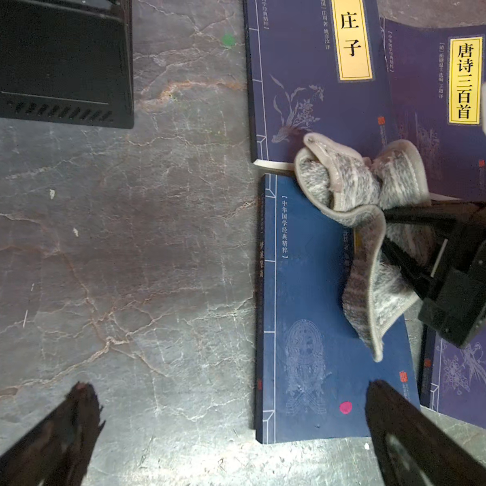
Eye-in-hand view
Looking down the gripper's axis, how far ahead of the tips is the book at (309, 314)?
~10.5 cm

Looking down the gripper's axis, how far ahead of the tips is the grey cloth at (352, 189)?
~14.8 cm

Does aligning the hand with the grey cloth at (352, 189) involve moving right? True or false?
True

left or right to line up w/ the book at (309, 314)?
Right

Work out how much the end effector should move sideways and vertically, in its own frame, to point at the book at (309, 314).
Right 6.0 cm, down 5.7 cm

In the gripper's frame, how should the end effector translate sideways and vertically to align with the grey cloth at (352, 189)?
Right 9.5 cm, up 2.5 cm

